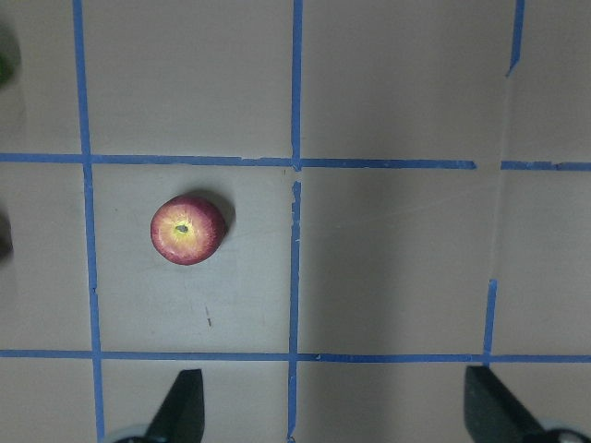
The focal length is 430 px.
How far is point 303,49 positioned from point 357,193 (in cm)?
17.1

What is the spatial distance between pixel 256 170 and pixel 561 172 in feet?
1.161

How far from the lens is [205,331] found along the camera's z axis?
1.714 ft

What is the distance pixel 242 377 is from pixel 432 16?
475 mm

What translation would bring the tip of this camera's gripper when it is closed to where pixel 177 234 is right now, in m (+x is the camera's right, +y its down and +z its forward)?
(-0.136, -0.046, 0.279)

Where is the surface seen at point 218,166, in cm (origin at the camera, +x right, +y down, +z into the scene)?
(-9.1, -6.5, 49.2)

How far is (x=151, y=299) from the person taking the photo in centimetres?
51.5

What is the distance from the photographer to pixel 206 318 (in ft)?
1.705

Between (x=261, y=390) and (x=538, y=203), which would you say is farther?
(x=261, y=390)

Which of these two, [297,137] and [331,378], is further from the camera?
[331,378]

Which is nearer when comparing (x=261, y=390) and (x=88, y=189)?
(x=88, y=189)

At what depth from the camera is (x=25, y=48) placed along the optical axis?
46.9 centimetres

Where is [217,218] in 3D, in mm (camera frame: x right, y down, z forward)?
(-87, -5, 463)

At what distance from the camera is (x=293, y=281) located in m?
0.514

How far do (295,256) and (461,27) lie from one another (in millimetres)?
316

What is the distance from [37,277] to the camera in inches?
20.05

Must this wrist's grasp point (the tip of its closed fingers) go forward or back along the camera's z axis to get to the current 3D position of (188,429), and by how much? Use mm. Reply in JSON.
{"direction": "back", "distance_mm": 33}

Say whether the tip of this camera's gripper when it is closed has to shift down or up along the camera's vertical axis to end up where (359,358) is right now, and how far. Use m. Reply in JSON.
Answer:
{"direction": "down", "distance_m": 0.110}

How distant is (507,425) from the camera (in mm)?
114

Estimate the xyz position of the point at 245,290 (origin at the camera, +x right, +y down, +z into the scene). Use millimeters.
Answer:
(-63, 81, 515)

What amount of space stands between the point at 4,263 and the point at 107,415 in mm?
226

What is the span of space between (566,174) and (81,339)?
0.609m

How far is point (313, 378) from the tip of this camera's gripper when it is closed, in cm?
39.7

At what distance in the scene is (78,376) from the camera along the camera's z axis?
530 millimetres

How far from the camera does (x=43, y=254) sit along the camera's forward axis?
0.505 metres
